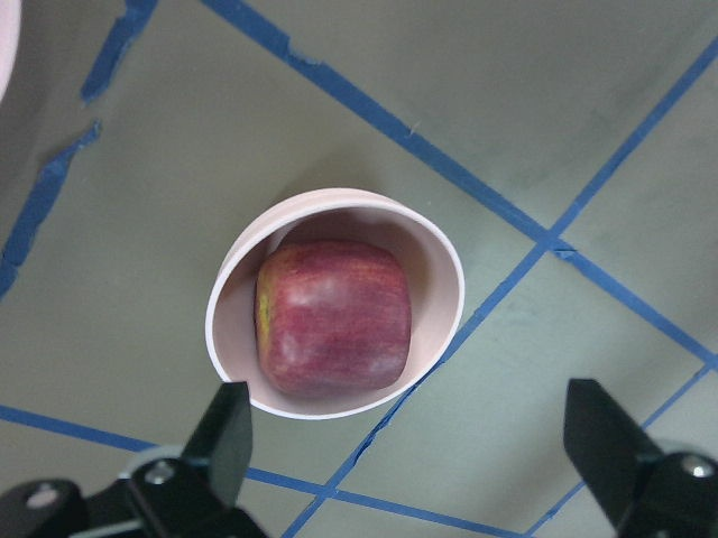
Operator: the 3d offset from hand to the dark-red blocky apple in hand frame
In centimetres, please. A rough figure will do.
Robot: 3 centimeters to the left, 1 centimeter up, 6 centimeters forward
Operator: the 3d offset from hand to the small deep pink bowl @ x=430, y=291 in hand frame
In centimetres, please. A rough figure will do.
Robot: 2 centimeters to the right, 0 centimeters up, 11 centimeters forward
